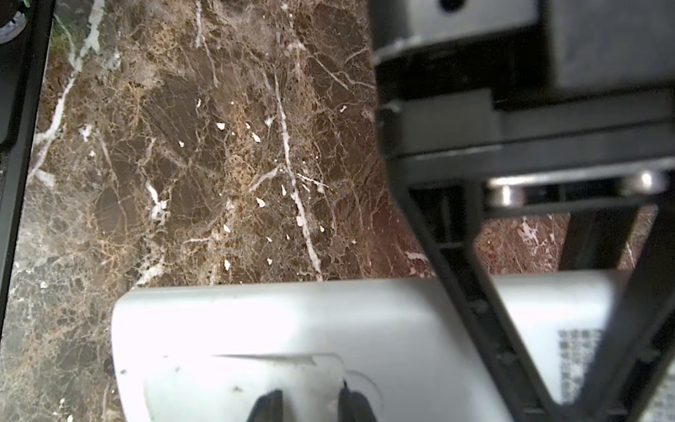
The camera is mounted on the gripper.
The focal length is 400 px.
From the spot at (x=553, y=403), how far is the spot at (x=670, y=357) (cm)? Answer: 2.4
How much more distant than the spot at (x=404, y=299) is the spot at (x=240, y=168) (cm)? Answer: 21.8
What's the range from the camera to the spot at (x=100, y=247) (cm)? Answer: 26.5
